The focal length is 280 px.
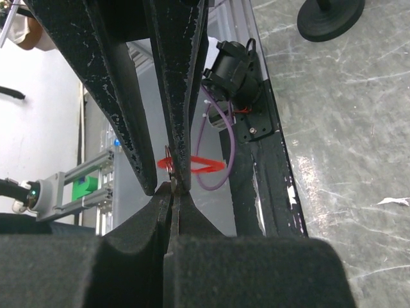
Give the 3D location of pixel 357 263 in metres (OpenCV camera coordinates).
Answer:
(0.207, 0.149, 0.392)

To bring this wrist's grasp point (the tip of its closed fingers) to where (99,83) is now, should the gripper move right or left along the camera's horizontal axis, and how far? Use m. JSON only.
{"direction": "left", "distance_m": 0.019}

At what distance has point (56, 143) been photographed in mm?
2474

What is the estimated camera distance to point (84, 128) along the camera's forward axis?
106.54 inches

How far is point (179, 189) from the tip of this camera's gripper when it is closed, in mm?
25

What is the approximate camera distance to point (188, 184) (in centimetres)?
12.6

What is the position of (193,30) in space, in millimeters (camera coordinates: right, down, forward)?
(-4, -39, 88)

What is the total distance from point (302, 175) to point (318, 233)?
9.4 cm

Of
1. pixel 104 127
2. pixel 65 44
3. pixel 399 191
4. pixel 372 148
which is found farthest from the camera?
pixel 104 127

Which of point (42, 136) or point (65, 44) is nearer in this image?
point (65, 44)

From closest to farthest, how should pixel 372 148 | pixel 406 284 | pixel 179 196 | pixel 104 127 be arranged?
pixel 179 196
pixel 406 284
pixel 372 148
pixel 104 127

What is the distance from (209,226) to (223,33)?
26.27 inches

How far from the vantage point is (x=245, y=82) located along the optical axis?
1.666ft

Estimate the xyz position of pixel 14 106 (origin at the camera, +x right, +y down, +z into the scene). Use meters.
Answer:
(-1.646, -0.408, 2.275)

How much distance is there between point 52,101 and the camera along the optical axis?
2.589 metres

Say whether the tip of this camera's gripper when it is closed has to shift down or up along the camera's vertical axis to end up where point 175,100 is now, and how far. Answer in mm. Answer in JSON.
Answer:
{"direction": "up", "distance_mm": 37}

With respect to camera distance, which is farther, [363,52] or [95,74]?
[363,52]

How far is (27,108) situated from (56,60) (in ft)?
2.360

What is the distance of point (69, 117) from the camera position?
2.698m

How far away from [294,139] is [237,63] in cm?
16.3

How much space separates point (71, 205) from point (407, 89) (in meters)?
0.889

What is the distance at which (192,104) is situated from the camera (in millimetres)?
108

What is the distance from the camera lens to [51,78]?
8.753ft

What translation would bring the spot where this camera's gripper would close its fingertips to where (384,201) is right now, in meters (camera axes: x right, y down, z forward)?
(0.260, 0.047, 0.244)

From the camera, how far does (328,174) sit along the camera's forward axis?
446 millimetres

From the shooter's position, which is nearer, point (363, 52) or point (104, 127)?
point (363, 52)

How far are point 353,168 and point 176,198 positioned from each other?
39.0cm
